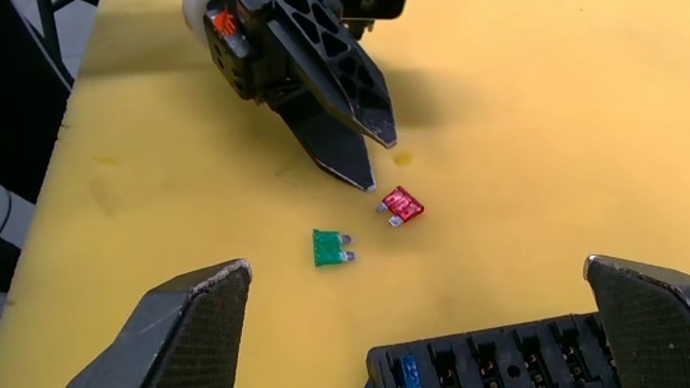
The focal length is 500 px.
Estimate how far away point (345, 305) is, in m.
0.22
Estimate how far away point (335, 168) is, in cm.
26.1
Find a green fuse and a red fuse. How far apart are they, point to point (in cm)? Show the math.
Green fuse: pixel (329, 252), depth ≈ 23.5 cm
Red fuse: pixel (405, 207), depth ≈ 25.5 cm
Difference across the image ≈ 4.3 cm
Depth difference = 25.5 − 23.5 = 2.0 cm
Distance = √(difference across the image² + depth difference²) = √(4.3² + 2.0²) = 4.7 cm
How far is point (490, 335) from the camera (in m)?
0.19
